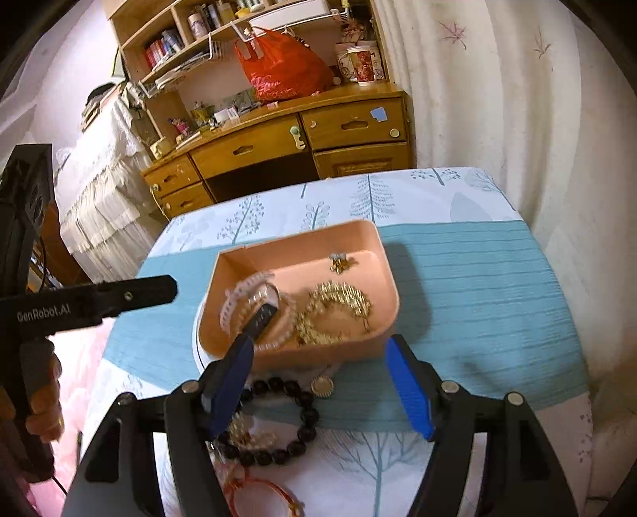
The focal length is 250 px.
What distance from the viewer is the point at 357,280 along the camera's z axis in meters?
0.249

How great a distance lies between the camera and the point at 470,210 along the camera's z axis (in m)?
0.270

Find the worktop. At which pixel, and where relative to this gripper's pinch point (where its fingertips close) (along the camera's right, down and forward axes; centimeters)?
(498, 278), offset (18.3, -3.1, 7.3)

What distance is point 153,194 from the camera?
3.176ft

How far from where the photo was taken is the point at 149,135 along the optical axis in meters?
0.912

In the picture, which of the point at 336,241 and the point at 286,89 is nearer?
the point at 336,241

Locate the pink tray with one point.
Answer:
[382,278]

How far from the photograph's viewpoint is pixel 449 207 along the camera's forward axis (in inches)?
11.18

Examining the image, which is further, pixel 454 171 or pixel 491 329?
pixel 454 171

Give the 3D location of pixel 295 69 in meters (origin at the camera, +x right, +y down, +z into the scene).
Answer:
(-0.088, -0.745, 0.652)

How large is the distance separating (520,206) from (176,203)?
1270 millimetres

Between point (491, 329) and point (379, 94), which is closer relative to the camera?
point (491, 329)

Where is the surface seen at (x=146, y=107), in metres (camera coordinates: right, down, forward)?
(-0.899, -0.865, 0.800)

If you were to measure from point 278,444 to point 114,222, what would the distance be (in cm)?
148.4

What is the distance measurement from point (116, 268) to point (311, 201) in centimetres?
170.4

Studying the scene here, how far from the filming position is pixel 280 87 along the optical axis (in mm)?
713

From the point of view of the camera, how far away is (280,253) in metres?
0.269

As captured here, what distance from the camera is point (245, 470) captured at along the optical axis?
0.151 meters

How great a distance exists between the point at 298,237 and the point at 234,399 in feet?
0.626
